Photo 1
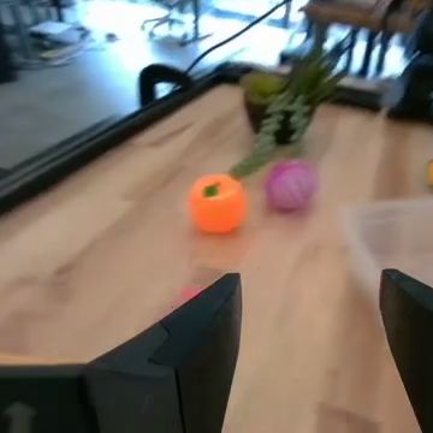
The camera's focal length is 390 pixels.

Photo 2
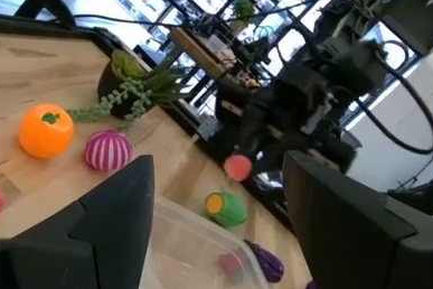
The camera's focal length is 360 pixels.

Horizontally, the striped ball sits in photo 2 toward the left.
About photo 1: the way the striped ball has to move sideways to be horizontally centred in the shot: left.
